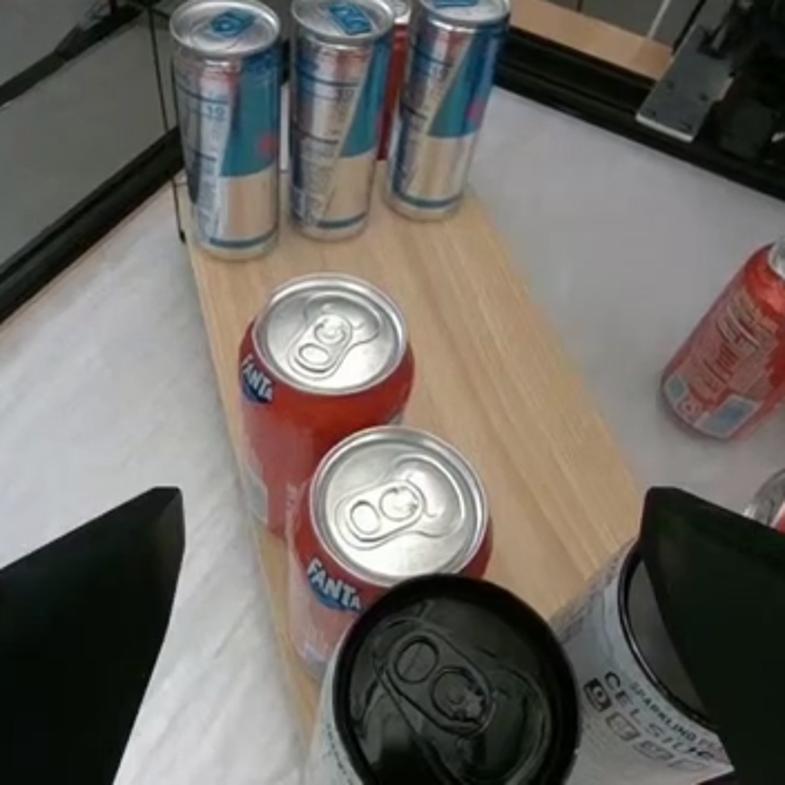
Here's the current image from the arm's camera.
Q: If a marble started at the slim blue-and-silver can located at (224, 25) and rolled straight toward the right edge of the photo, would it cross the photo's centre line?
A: Yes.
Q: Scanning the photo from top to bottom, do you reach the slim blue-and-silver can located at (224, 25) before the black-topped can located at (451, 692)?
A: Yes.
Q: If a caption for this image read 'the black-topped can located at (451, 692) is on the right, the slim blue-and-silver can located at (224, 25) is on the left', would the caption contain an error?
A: No.
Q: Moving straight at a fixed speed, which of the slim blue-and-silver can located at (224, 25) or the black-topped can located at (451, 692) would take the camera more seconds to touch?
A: The slim blue-and-silver can.
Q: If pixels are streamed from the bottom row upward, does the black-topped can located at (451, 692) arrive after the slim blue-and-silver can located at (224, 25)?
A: No.
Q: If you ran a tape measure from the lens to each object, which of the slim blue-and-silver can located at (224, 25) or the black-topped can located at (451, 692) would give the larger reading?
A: The slim blue-and-silver can.
